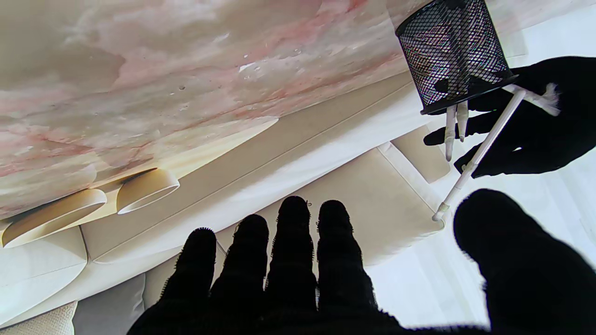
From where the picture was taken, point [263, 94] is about 332 millimetres away.
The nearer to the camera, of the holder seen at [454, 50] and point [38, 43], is point [38, 43].
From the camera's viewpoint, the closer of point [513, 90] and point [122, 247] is point [513, 90].
